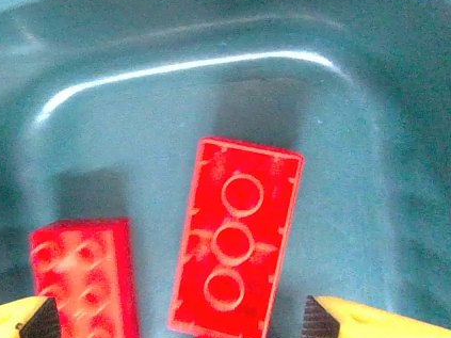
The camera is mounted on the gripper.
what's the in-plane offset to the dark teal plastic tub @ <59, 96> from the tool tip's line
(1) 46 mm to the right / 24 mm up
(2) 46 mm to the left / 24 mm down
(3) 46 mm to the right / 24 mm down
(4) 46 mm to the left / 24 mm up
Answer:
(4) 46 mm to the left / 24 mm up
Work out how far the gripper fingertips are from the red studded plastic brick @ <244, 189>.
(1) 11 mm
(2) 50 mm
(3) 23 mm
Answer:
(2) 50 mm
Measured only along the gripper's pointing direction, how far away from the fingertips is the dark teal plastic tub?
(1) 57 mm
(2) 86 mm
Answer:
(2) 86 mm
